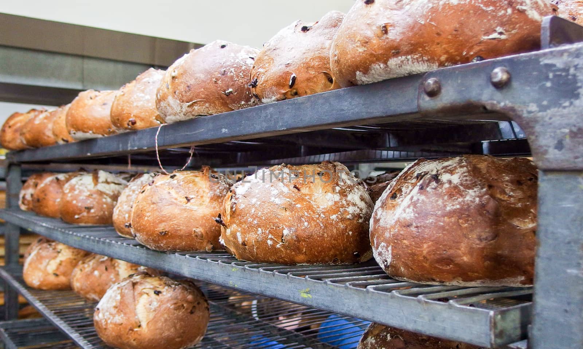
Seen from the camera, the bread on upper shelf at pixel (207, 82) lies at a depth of 1267 mm.
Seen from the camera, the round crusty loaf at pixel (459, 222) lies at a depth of 916 mm.
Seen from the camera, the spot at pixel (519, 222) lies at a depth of 910 mm.
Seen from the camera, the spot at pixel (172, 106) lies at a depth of 1301 mm.
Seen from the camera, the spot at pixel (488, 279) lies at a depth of 919 mm.
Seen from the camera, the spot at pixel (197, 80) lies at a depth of 1275 mm.
